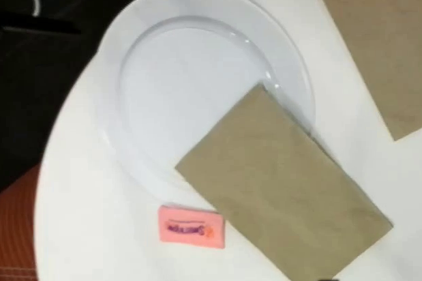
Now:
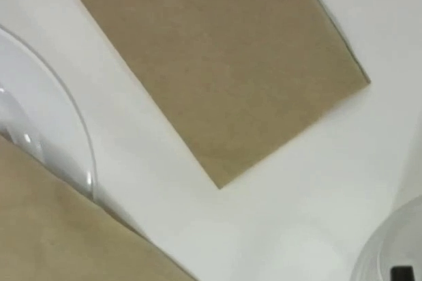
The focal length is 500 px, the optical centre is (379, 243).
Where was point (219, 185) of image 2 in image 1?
[394, 139]
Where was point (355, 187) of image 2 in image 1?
out of view
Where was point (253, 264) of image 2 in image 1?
[408, 194]
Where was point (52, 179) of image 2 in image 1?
[290, 123]
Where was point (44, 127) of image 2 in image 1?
[287, 86]
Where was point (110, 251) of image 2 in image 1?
[318, 174]
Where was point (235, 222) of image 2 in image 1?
[401, 165]
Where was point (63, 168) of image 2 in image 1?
[296, 116]
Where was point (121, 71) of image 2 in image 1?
[342, 53]
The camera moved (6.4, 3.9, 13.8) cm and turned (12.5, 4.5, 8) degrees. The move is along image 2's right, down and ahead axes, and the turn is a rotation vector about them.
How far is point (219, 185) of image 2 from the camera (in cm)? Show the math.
Same point in image 1: (394, 139)
Lens distortion: small
Without the rotation = (394, 139) rotated by (-12.5, -4.5, -8) degrees = (348, 251)
Shift in x = 348 - 219 = 129 px
Pixels from centre = 348 - 379 = -31 px
Depth = (focal length * move right - pixels from centre * move ahead) / shift = (500 * 6.4 - (-31) * 13.8) / 129 = (3200 - (-427.8)) / 129 = 3627.8 / 129 = 28.1 cm
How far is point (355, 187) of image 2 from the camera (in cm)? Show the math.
Same point in image 1: out of view, so can't triangulate
Estimated depth: about 28.2 cm
